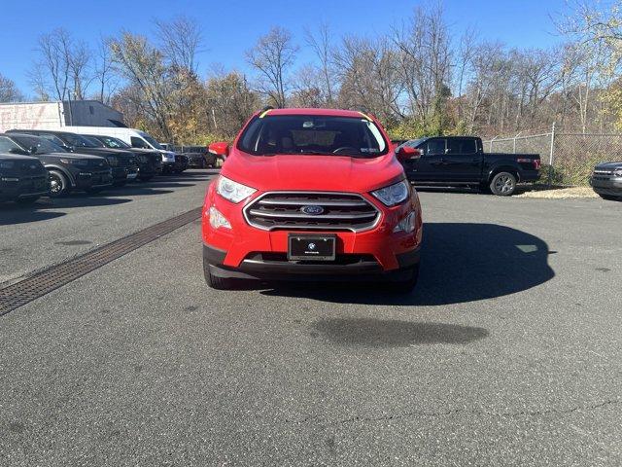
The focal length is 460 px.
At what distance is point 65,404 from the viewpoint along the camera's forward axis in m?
2.58

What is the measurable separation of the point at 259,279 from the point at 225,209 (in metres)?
0.66

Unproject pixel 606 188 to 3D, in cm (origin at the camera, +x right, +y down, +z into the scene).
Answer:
(797, -122, 1232)

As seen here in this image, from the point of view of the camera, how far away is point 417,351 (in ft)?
10.8

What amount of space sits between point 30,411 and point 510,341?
3224 millimetres

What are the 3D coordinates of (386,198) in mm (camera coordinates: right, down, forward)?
(633, -290, 3844)

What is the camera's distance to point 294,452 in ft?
7.27

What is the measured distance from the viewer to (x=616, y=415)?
8.30ft

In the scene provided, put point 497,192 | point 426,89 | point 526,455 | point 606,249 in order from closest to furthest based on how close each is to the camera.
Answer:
point 526,455
point 606,249
point 497,192
point 426,89

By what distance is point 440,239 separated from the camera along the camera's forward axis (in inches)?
288

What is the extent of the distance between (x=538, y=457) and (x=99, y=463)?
2.08 meters

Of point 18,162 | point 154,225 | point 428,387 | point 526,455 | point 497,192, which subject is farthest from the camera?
point 497,192

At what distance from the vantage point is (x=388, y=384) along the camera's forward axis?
2840 mm

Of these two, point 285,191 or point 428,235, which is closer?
point 285,191

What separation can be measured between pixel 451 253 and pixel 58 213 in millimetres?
8005

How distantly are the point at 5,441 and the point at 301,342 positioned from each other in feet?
6.10

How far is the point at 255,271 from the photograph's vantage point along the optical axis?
12.4 feet

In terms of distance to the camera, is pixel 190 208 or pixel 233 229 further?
pixel 190 208

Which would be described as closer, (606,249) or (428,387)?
(428,387)

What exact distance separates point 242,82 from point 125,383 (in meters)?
51.7

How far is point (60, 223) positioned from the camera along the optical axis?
8.37 meters

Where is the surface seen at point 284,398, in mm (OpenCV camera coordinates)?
(-156, 963, 2674)

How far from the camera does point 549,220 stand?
9.50 meters
